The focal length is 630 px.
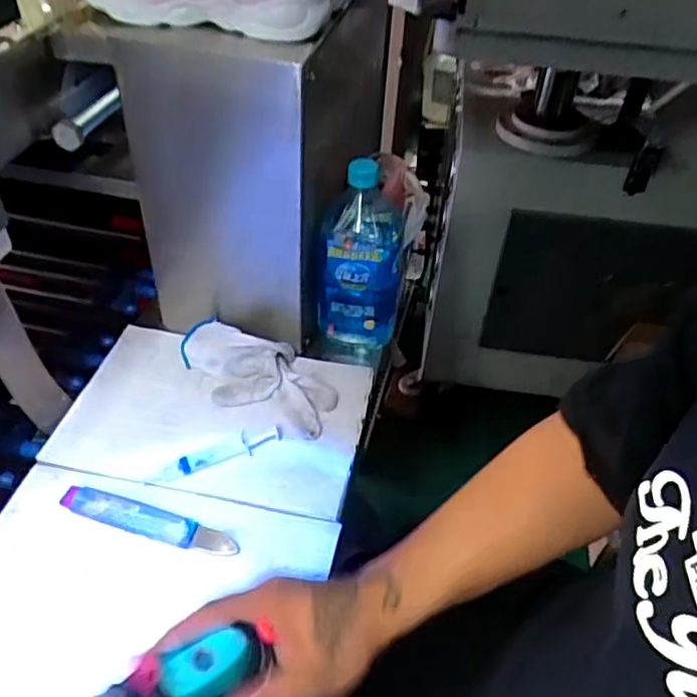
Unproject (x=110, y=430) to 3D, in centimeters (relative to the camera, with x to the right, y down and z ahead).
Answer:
(-23.5, 8.1, 62.2)

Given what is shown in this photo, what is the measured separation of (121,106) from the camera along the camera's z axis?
0.566 metres

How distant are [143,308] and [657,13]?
782 mm

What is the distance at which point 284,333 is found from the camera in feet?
2.356

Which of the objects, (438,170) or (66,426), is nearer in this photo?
(66,426)

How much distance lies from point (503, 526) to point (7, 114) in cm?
51.8

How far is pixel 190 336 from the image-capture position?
68.7 centimetres

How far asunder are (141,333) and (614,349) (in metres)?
1.031

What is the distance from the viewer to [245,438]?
616mm

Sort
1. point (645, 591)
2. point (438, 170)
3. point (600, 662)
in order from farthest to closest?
point (438, 170)
point (600, 662)
point (645, 591)

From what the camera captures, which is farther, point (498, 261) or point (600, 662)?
point (498, 261)

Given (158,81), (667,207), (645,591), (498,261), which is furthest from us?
(498,261)

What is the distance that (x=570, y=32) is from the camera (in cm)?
78.1

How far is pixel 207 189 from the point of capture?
582 mm

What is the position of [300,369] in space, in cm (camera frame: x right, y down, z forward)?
(-5.3, 2.3, 69.2)

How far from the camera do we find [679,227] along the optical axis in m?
1.172

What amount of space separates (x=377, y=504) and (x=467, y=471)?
230mm

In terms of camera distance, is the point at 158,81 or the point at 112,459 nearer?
the point at 158,81

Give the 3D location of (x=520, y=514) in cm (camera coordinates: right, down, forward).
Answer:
(12.4, 11.9, 45.1)

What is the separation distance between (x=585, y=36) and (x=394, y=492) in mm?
1021

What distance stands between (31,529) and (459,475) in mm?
1098

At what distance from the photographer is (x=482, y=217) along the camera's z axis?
120.4 centimetres

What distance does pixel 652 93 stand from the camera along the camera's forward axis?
121.3 cm
